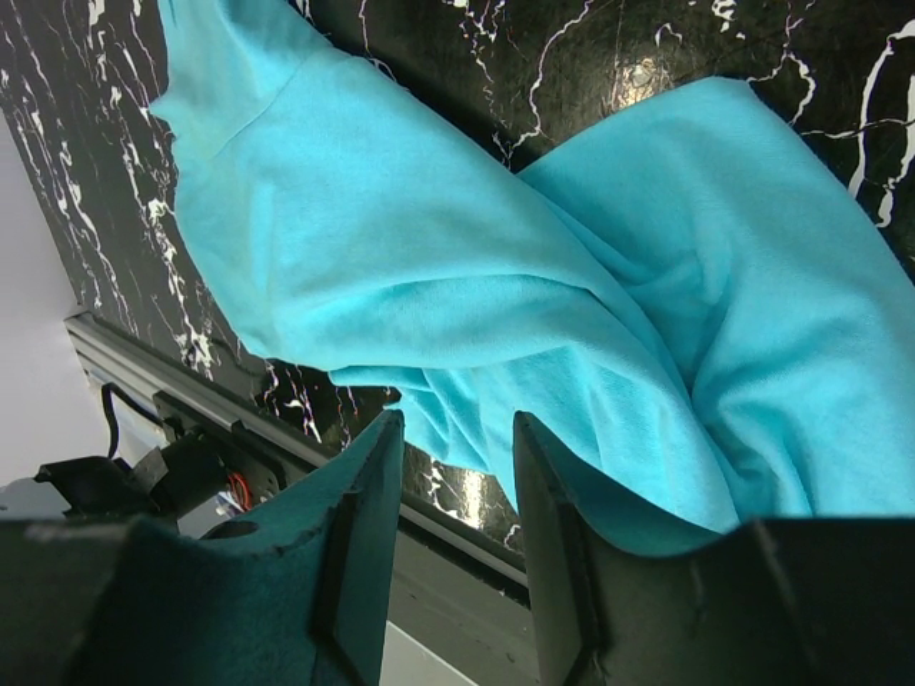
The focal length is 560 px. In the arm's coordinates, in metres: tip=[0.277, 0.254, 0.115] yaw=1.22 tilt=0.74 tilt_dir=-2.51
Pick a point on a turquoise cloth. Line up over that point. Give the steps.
Turquoise cloth: at (675, 292)
Going straight down, the gripper lands at: (558, 344)
Offset right in the picture ~ 0.024 m
Offset up in the picture ~ 0.012 m
Picture right, in the arm's axes = (cos(yaw), sin(yaw)) = (cos(1.22), sin(1.22)) = (0.344, 0.939)
Picture up, in the arm's axes = (-sin(yaw), cos(yaw)) = (-0.939, 0.344)
Move = offset right * picture right + offset up * picture up = 0.024 * (0.344, 0.939) + 0.012 * (-0.939, 0.344) = (-0.003, 0.027) m
New position = tip + move = (0.277, 0.254) + (-0.003, 0.027) = (0.274, 0.281) m
Distance to move = sqrt((-0.003)**2 + 0.027**2) = 0.027 m
Lined up to begin with (within 0.02 m)? 0.027 >= 0.02, so no
